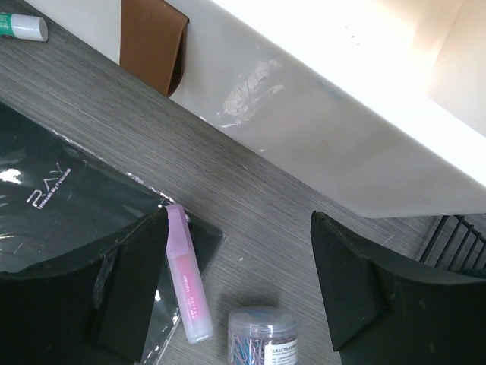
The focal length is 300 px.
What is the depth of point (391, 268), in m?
0.08
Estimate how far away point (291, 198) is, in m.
0.31
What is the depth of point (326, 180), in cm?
13.3
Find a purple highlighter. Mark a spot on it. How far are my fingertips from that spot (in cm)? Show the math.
Where the fingertips would meet: pixel (238, 218), depth ≈ 14.9 cm
Purple highlighter: pixel (186, 285), depth ≈ 25.2 cm
Forward = object depth - fingertip depth = 25.2 - 14.9 = 10.3 cm
Right of the fingertips ≈ -4.6 cm
Down from the fingertips ≈ 7.0 cm
Total distance = √(forward² + right² + down²) = √(10.3² + (-4.6)² + 7.0²) = 13.3 cm
